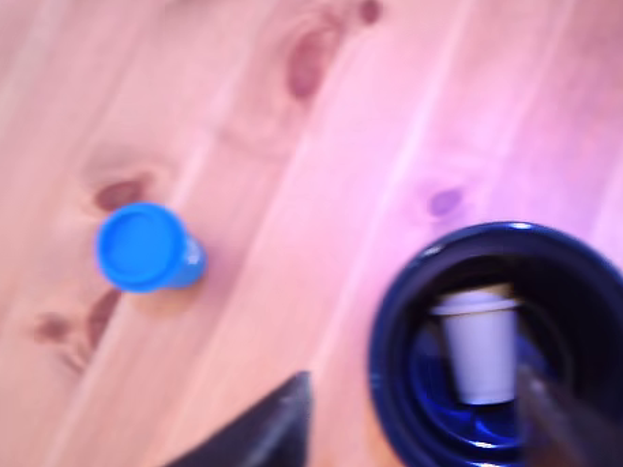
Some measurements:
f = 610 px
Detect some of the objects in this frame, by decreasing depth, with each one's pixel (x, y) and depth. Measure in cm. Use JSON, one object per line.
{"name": "blue bottle", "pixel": [141, 248], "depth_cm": 24.5}
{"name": "white plastic cup", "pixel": [480, 326], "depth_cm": 23.1}

